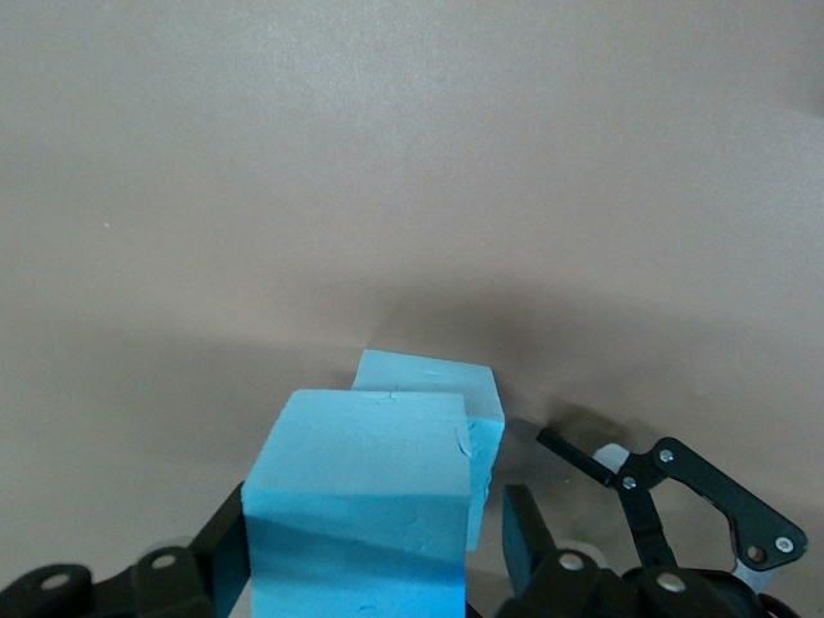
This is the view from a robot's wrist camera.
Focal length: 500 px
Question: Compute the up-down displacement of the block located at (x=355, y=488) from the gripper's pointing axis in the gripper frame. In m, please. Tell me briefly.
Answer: Roughly 0.017 meters up.

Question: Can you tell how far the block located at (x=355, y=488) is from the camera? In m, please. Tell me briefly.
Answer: Approximately 0.136 meters.

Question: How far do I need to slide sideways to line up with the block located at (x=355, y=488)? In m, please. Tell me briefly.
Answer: Just about 0.006 meters left.

